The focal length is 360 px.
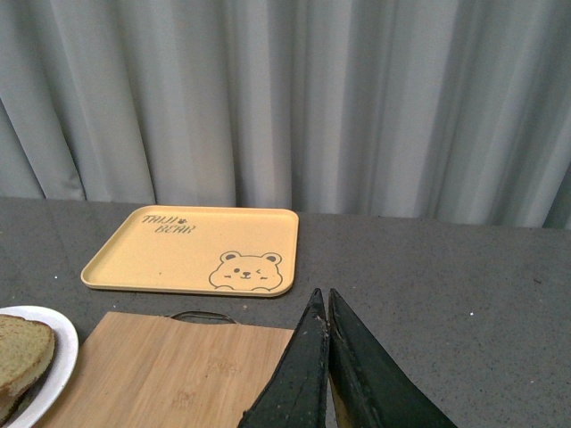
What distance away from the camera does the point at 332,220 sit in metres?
0.677

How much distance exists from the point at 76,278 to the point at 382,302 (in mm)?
448

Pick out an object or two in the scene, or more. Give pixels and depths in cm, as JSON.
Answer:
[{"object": "plate", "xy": [53, 357], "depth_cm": 37.6}]

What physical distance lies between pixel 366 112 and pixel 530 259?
362 millimetres

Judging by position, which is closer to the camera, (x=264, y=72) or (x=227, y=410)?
(x=227, y=410)

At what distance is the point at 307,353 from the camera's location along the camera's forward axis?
7.3 cm

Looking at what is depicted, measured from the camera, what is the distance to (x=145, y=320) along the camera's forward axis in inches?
17.17

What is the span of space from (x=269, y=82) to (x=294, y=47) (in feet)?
0.236

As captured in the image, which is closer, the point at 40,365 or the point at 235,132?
the point at 40,365

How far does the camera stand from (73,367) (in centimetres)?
36.1

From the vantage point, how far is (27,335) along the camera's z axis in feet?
1.213

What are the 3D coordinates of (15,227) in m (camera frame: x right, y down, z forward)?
(-0.500, 0.018, 0.650)

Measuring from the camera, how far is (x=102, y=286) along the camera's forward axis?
19.57 inches

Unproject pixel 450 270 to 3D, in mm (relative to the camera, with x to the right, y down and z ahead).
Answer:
(250, 80, 540)

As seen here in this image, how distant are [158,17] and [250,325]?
1.539ft

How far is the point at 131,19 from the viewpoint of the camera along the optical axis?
1.828 ft

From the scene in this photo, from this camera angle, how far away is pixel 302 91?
621 mm

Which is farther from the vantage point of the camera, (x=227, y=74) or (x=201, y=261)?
(x=227, y=74)
